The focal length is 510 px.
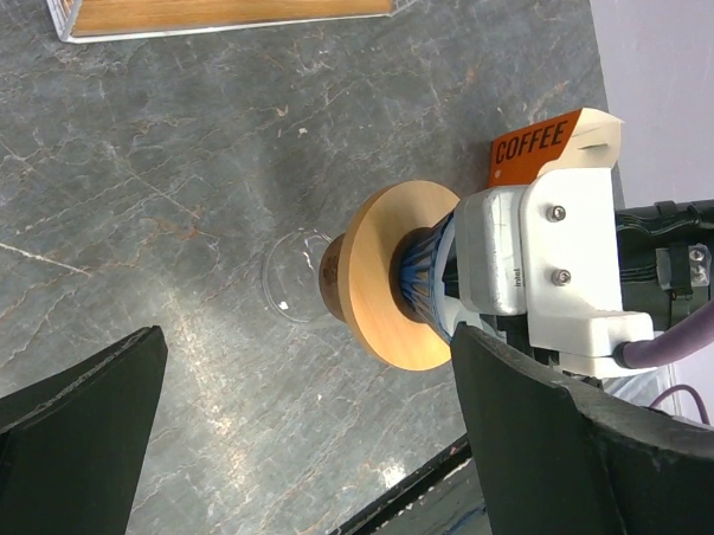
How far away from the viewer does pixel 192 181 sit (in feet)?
1.261

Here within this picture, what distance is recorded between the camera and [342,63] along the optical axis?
0.468 meters

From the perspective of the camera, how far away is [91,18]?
1.084 ft

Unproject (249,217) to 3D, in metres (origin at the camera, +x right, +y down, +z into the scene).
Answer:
(-0.089, -0.041, 0.413)

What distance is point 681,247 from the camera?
216 mm

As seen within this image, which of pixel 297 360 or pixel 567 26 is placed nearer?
pixel 297 360

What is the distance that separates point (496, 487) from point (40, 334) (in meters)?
0.317

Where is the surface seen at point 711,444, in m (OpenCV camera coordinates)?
(0.045, 0.022, 0.068)

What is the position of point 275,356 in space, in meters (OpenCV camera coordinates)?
(-0.070, 0.076, 0.428)

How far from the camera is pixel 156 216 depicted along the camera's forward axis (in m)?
0.368

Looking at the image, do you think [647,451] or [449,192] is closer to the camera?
[647,451]

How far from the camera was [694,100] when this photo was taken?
70.7 centimetres

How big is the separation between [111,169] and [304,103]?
176 millimetres

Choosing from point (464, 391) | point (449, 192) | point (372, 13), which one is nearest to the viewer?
point (464, 391)

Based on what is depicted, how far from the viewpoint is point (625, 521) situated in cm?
7.1

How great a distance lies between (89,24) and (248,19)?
0.122 metres

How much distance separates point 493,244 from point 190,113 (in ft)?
0.971

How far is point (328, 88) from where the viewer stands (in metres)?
0.459

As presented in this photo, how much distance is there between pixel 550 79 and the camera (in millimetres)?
658

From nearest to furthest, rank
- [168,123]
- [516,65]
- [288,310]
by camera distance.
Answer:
[168,123] → [288,310] → [516,65]

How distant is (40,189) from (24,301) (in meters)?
0.074

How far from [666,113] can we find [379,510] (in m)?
0.647

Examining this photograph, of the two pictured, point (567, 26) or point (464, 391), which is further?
point (567, 26)
